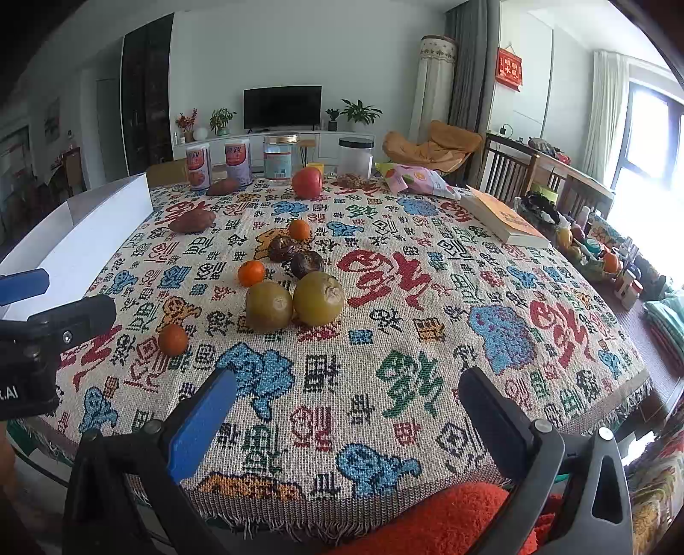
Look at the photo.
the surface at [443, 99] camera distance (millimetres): 2052
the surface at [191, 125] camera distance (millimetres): 2221
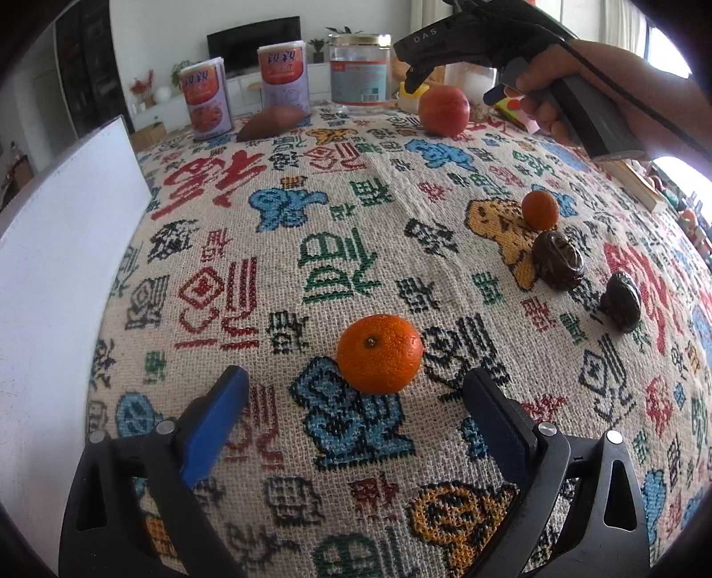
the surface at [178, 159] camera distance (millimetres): 274
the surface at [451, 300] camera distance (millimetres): 137
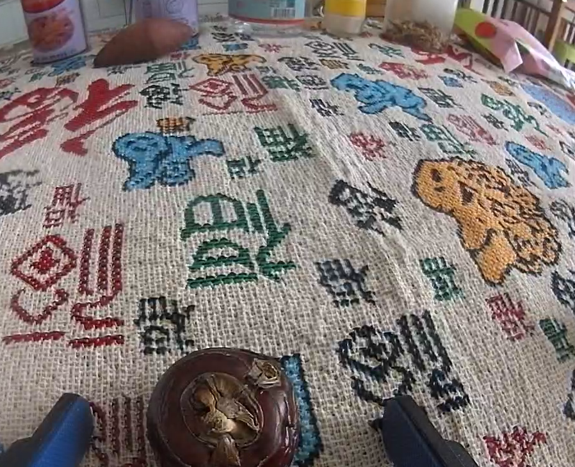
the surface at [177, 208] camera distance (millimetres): 171
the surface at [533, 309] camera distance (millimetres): 149
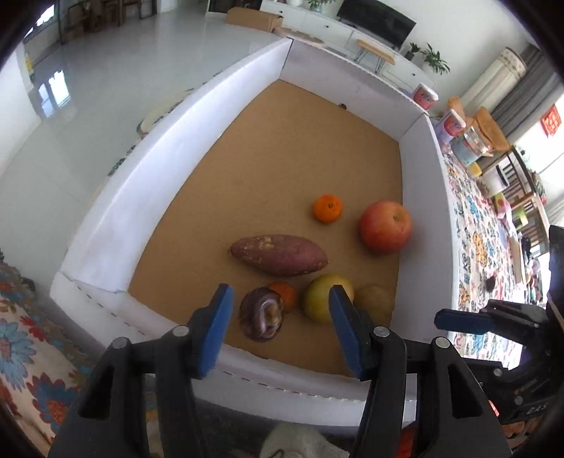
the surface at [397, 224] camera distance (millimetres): 219
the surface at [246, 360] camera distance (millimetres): 144
